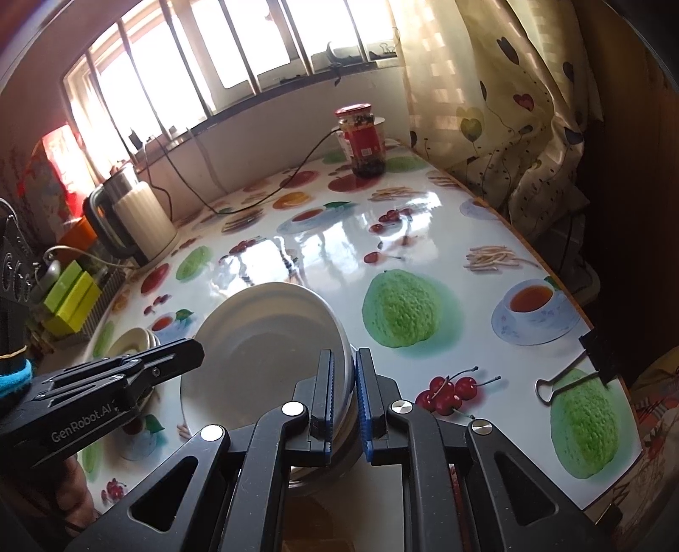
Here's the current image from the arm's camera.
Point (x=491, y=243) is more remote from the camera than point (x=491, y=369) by 82 millimetres.
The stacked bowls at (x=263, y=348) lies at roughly 158 millimetres from the camera.
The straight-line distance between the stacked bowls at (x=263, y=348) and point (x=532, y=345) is 204 millimetres.
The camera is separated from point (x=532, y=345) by 165 millimetres.
